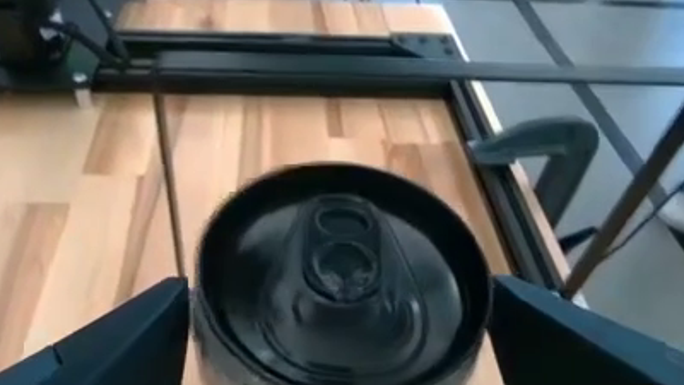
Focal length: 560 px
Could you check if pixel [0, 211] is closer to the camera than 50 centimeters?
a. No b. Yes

b. Yes

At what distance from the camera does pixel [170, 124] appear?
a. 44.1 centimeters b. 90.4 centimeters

a. 44.1 centimeters

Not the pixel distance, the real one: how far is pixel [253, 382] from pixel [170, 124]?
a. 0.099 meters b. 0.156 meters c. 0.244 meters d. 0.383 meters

d. 0.383 meters

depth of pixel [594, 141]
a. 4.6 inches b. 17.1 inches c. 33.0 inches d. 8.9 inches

b. 17.1 inches

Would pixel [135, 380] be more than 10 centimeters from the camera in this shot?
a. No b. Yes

a. No

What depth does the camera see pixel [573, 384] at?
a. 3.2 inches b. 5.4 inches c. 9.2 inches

a. 3.2 inches

